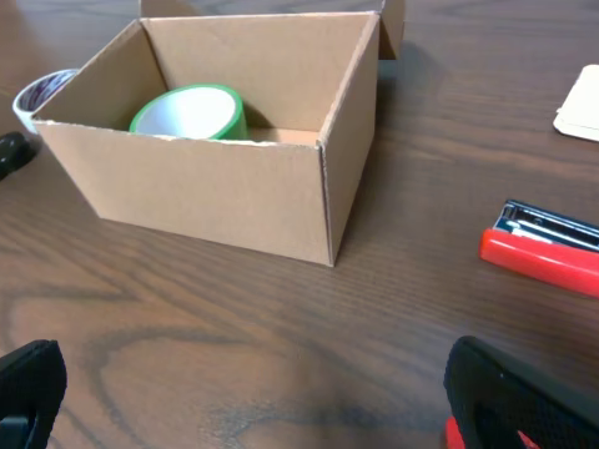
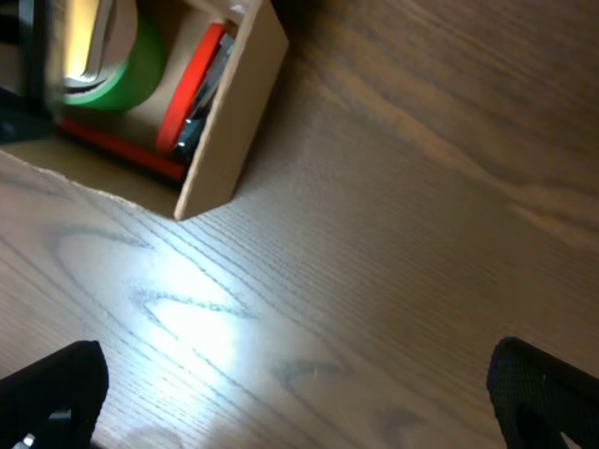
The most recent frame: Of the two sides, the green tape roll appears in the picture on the left.
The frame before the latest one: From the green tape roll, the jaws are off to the right as seen in the photo.
